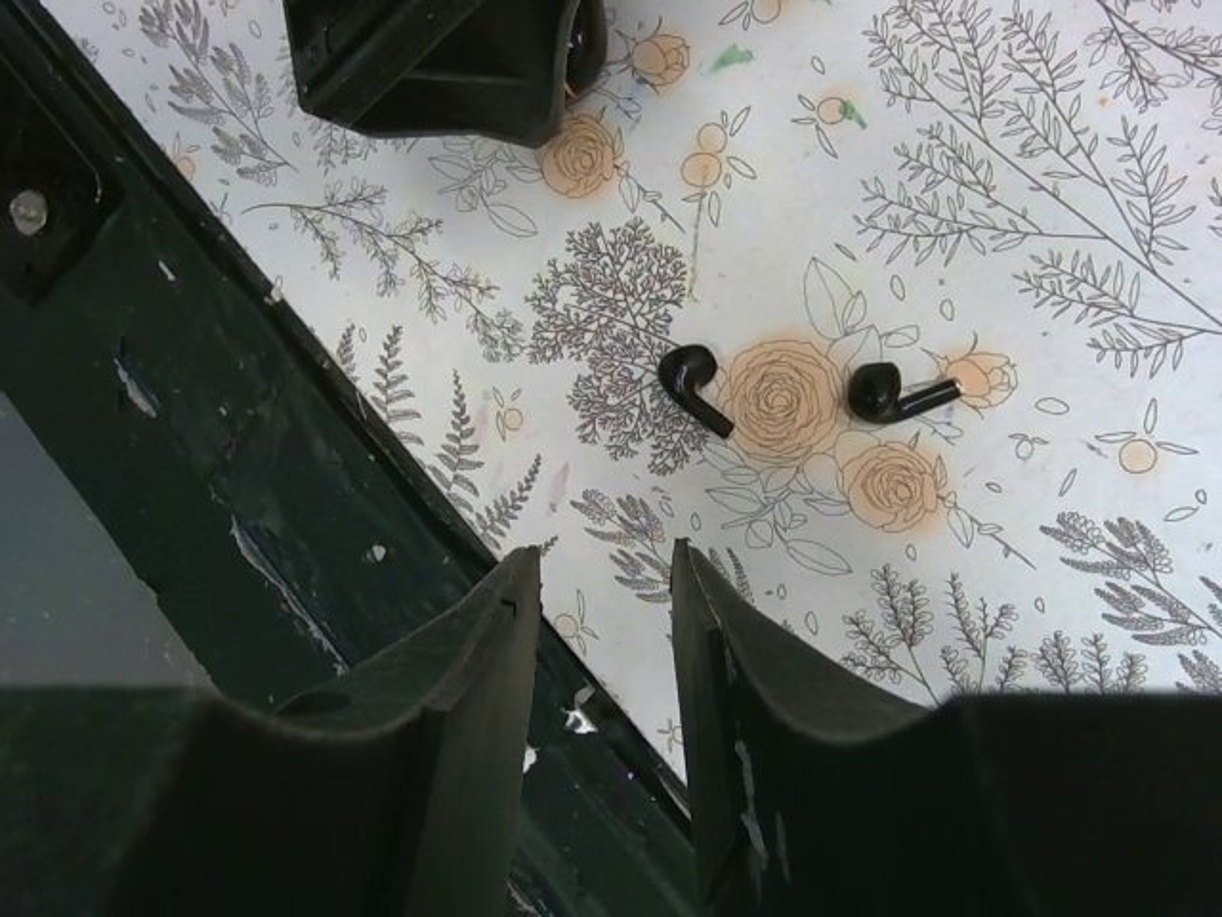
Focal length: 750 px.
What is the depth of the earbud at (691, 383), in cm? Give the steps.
Real size ≈ 2.4 cm
Edge pixels: (682, 346), (701, 422)
Size in the image = √((701 - 682)² + (422 - 346)²) = 78 px
Distance from the camera = focal length × real size / size in the image = 750 × 2.4 / 78 = 23.1 cm
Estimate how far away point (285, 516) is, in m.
0.292
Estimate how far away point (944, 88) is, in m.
0.215
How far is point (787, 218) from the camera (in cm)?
23.0
